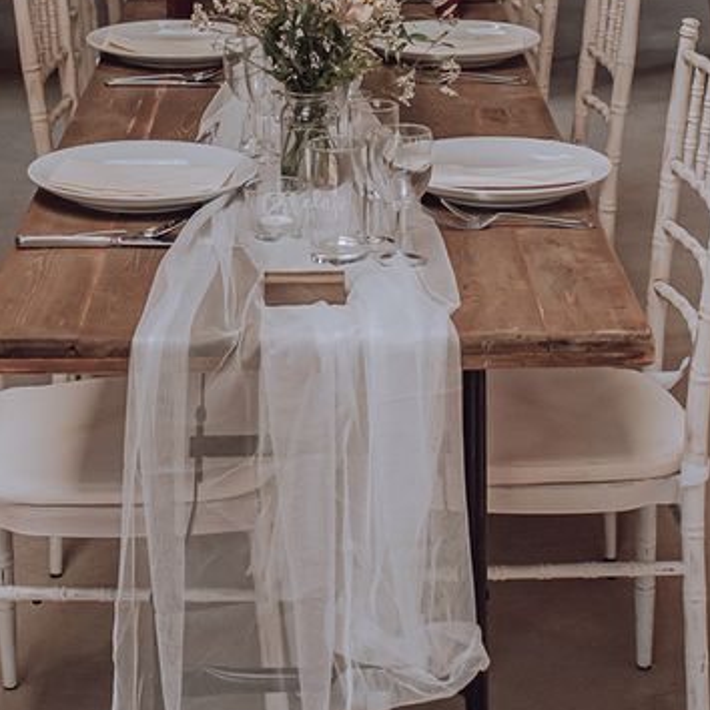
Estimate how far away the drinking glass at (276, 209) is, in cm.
279.7
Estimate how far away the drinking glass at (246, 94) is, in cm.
309.8
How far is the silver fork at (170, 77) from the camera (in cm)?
382.6
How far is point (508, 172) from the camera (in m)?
3.092
